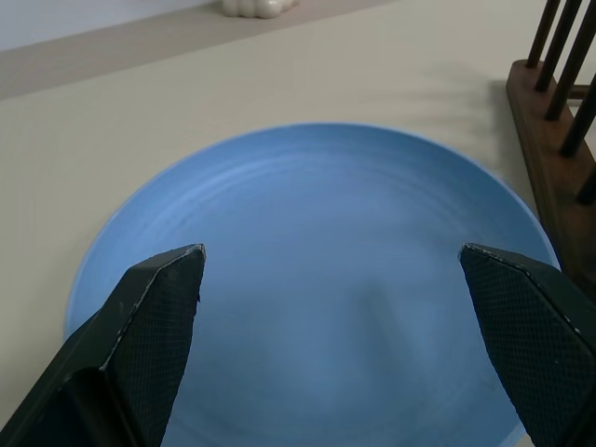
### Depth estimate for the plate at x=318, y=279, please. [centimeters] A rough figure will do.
16

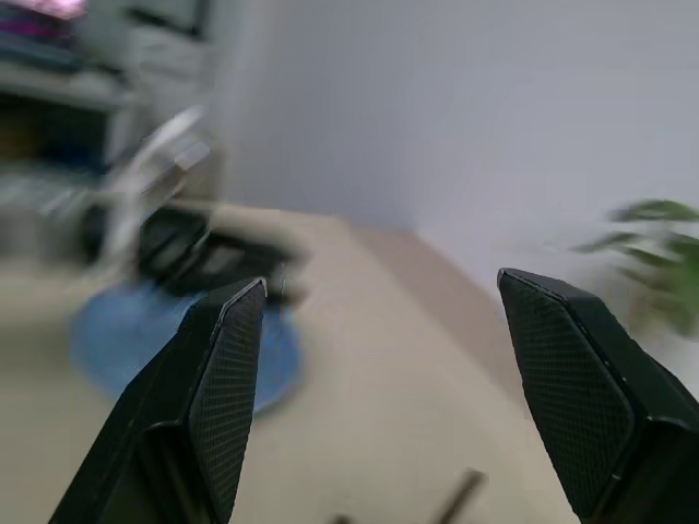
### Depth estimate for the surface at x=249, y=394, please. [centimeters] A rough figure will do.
9

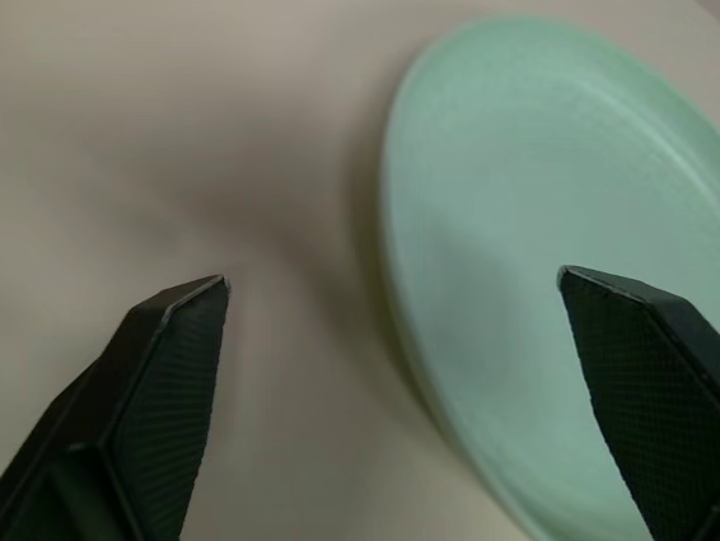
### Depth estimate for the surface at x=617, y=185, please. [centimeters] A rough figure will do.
21

